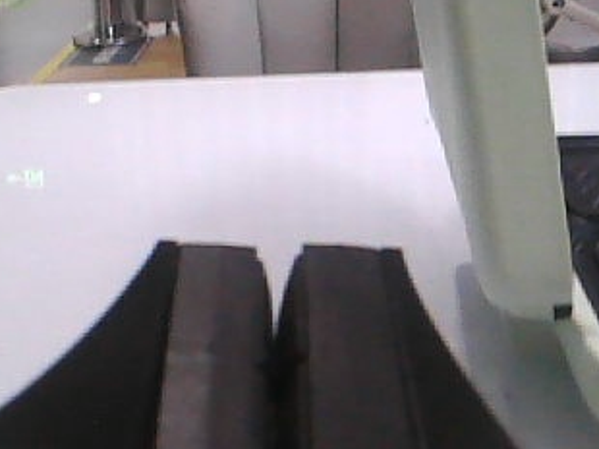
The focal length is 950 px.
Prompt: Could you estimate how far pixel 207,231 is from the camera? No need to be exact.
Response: around 63 centimetres

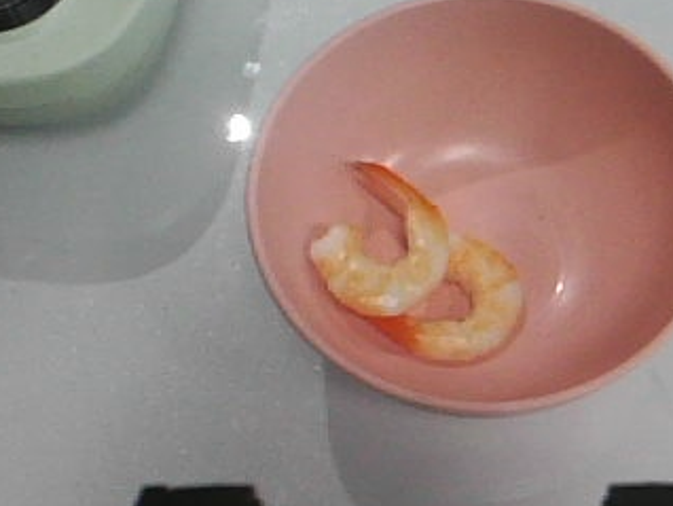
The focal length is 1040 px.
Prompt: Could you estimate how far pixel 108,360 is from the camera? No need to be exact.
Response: around 35 centimetres

